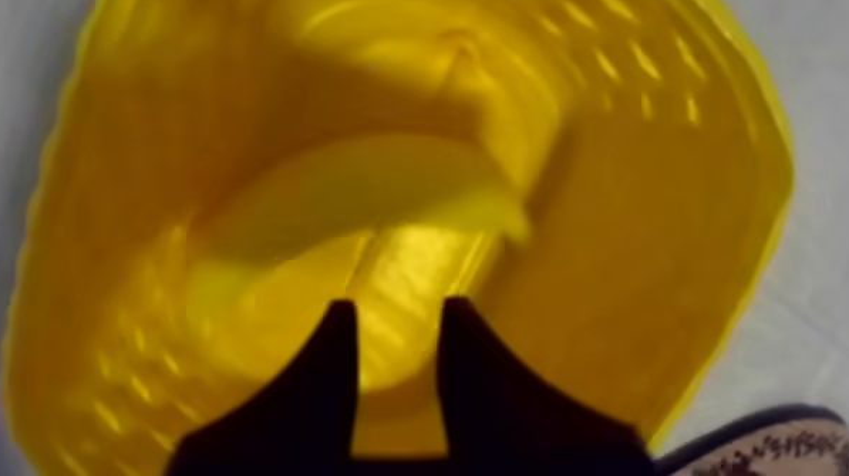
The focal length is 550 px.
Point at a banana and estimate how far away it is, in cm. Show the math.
Position in the image: (353, 205)
Opposite edges: (188, 277), (497, 167)
Apparent size = √((497 - 188)² + (277 - 167)²) = 328 px
Real size ≈ 13.6 cm
Depth = focal length × real size / apparent size = 550 × 13.6 / 328 = 22.8 cm
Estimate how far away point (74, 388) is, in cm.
16.4
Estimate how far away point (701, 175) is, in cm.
15.0
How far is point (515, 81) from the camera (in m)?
0.215
